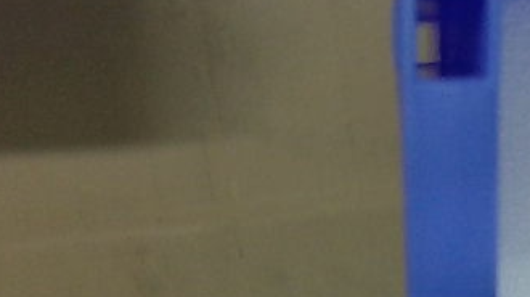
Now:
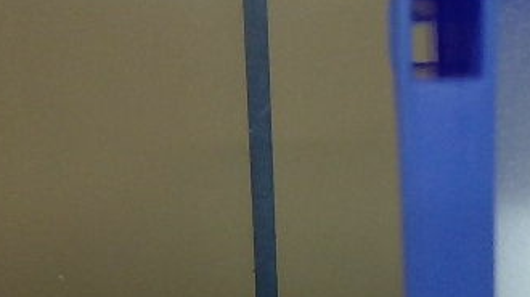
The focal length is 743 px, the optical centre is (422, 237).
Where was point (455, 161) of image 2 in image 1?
moved
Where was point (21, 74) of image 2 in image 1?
out of view
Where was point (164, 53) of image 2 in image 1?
out of view
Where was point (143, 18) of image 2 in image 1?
out of view
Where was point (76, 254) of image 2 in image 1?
out of view
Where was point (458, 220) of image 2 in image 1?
moved
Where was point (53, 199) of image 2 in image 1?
out of view
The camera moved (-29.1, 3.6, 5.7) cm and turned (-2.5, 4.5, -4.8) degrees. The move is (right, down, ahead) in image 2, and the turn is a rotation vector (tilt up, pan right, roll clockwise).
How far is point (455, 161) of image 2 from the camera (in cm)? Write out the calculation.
In image 1: it moved, so can't triangulate
Depth by eye ≈ 9.5 cm
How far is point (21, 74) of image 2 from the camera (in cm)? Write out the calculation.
In image 1: out of view, so can't triangulate
Depth by eye ≈ 31.6 cm
